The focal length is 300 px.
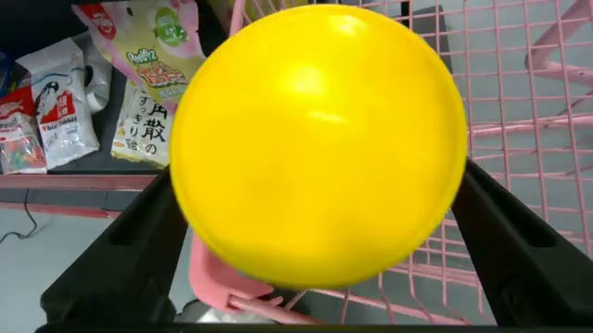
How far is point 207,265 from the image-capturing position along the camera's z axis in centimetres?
17.6

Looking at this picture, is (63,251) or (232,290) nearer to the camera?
(232,290)

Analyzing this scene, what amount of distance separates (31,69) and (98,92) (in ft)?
0.525

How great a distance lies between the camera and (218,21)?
413 millimetres

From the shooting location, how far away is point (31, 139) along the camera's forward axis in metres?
0.595

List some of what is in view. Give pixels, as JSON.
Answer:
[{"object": "lid", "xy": [319, 143]}]

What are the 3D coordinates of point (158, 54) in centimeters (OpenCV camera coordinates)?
(-14.2, -12.0, 31.6)

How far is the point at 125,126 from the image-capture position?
0.505 meters

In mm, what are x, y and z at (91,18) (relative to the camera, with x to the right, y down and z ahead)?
(-225, -166, 334)

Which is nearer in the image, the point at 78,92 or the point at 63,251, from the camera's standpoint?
the point at 78,92

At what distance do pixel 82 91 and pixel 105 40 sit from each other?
0.259 metres

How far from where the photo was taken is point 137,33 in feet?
1.033

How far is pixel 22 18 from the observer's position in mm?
602

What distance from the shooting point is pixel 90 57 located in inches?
22.34

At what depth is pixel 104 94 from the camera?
0.567 meters

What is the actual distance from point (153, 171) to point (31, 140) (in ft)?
0.999

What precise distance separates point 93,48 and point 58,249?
954mm

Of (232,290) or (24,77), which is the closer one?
(232,290)
